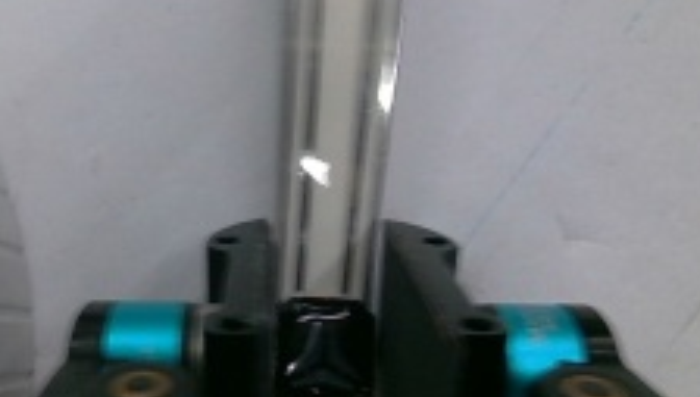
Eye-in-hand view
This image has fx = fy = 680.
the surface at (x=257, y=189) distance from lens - 97 millimeters
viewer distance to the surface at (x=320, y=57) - 98 millimeters
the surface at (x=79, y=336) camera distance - 78 millimeters
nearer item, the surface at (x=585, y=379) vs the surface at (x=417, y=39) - The surface at (x=585, y=379)
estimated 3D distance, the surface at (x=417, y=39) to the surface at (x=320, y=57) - 24 millimeters
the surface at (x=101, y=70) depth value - 113 millimeters
